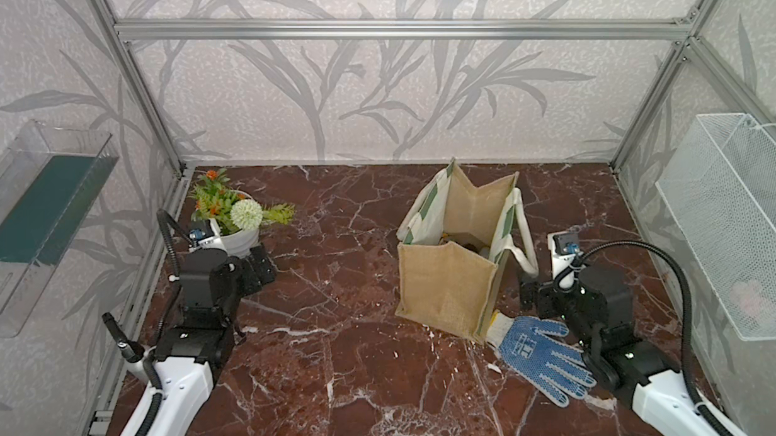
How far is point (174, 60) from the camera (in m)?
1.037
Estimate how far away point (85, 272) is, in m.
0.902
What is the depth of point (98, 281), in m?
0.947
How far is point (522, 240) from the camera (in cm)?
91.4
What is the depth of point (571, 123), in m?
1.192
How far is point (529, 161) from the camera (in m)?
1.257
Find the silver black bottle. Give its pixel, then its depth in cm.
(123, 343), 74.5 cm
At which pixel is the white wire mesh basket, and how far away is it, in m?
(756, 255), 0.806 m
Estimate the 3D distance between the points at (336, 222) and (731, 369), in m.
0.857
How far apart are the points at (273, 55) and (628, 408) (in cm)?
91.8
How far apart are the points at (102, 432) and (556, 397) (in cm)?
81.6
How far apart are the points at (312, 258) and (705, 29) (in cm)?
95.1
